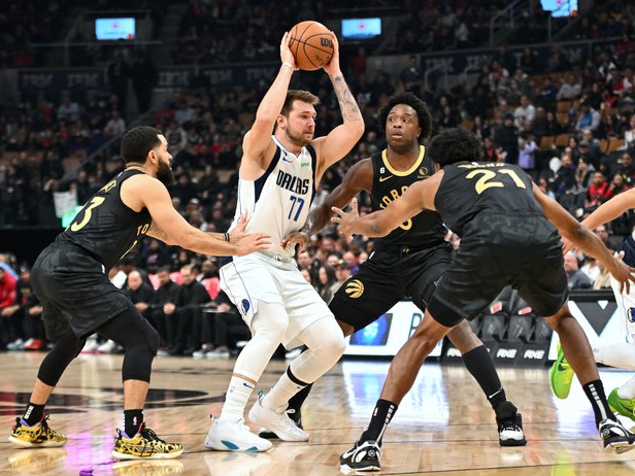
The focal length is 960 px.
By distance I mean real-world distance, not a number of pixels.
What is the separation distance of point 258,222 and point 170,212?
69cm

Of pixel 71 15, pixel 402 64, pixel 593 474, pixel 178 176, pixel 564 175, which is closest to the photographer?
pixel 593 474

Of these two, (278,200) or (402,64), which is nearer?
(278,200)

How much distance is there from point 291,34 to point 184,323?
33.9 feet

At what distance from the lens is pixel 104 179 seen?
78.5 feet

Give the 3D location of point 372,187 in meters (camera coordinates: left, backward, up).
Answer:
(-0.42, -7.22, 0.39)

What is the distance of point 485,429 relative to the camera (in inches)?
277

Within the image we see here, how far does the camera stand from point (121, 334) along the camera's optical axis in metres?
5.96

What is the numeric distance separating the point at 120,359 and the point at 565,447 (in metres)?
10.4

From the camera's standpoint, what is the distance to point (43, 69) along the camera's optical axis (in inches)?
1191

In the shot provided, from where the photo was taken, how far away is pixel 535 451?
5955mm

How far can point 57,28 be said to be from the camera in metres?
32.3

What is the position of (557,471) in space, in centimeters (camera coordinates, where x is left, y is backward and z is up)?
(-132, -527, -129)

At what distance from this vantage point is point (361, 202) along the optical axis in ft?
64.5

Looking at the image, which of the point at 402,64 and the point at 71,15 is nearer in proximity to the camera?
the point at 402,64

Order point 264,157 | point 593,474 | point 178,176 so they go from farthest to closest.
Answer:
point 178,176 → point 264,157 → point 593,474

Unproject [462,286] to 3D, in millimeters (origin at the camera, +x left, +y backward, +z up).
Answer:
(-834, -5500, -282)

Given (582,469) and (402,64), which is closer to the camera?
(582,469)

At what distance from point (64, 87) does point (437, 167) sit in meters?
25.5

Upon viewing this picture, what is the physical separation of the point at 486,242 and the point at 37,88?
87.8ft

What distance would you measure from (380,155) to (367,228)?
4.80ft

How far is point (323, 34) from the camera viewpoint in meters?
6.63

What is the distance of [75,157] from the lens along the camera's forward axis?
26654mm
